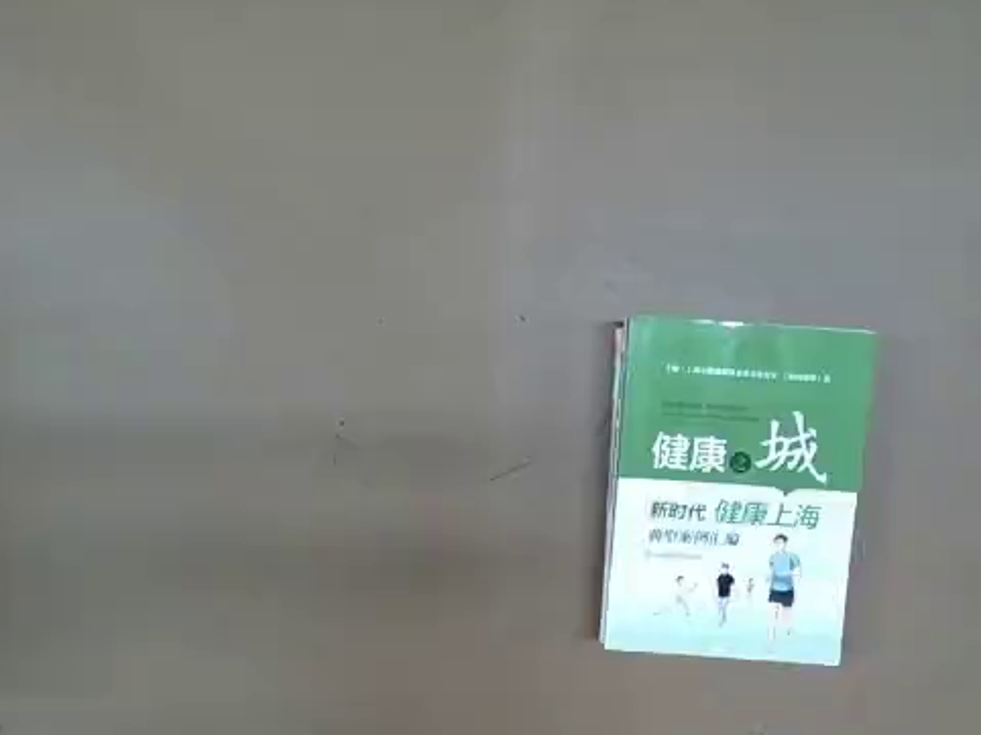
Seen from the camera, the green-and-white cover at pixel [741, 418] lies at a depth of 22 in.
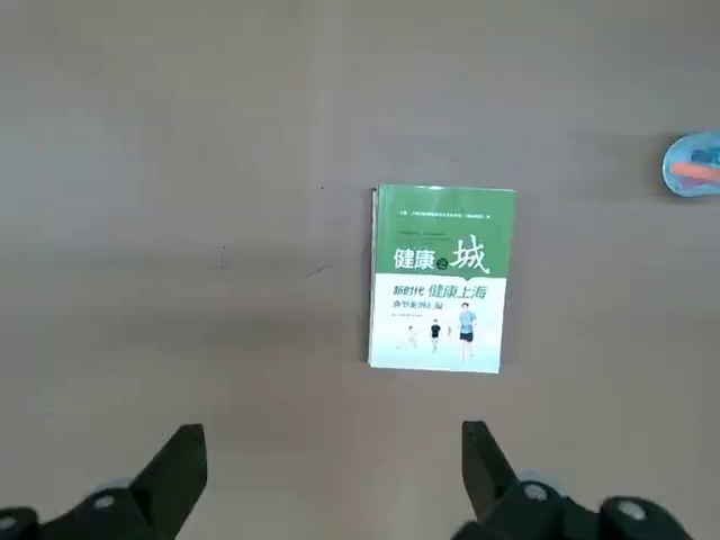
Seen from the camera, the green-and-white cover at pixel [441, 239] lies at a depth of 22 in.
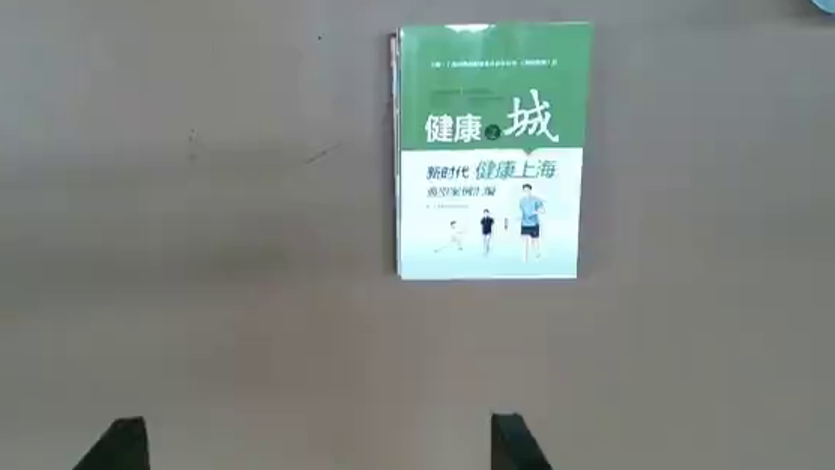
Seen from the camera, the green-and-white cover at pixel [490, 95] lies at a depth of 21 in.
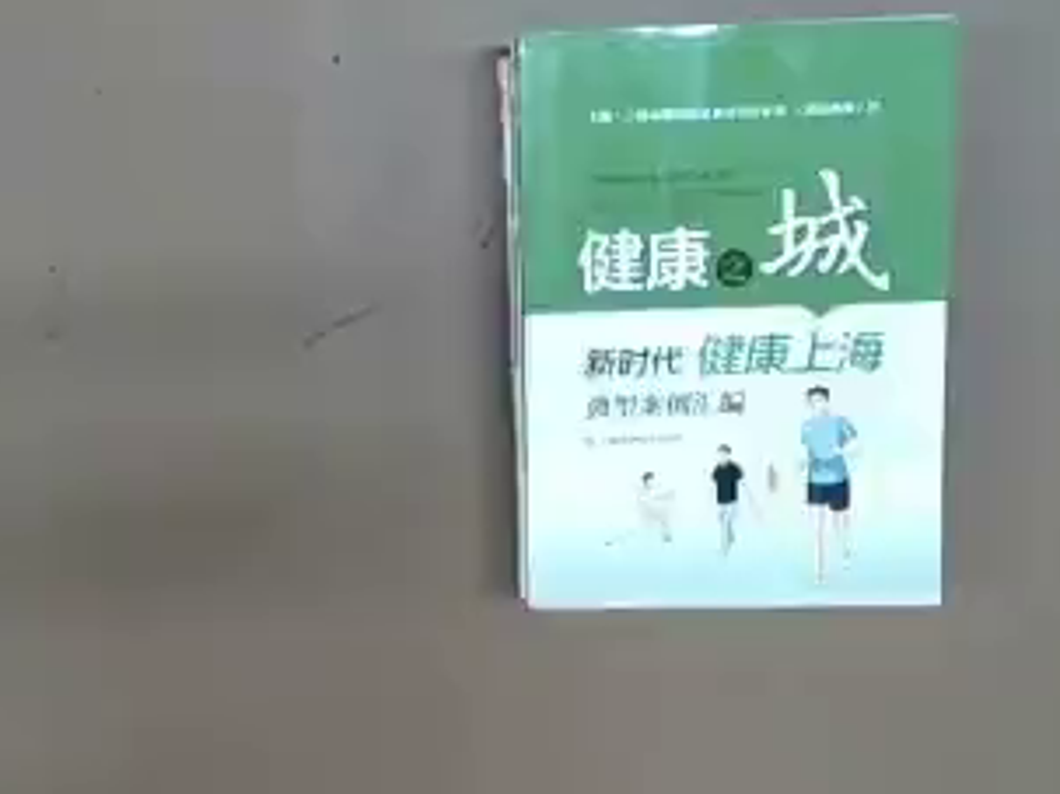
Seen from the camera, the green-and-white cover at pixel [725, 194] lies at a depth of 21 in.
